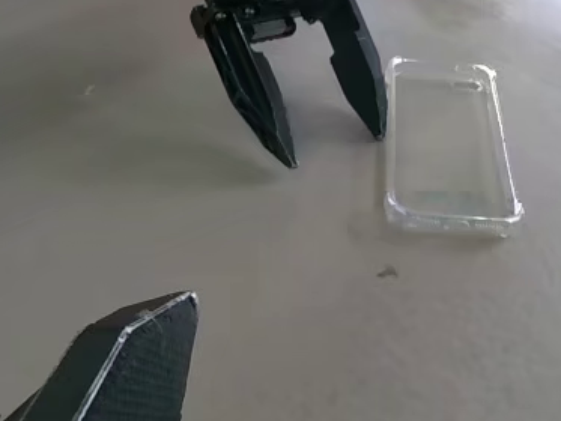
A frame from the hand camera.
1. How far does the camera sit from the spot at pixel [507, 397]? Use mm.
188 millimetres
2. Given the spot at pixel [492, 59] and the spot at pixel [319, 417], return the one farther from the camera.
The spot at pixel [492, 59]
3. Which is the far one, the case or the spot at pixel [172, 378]?
The case
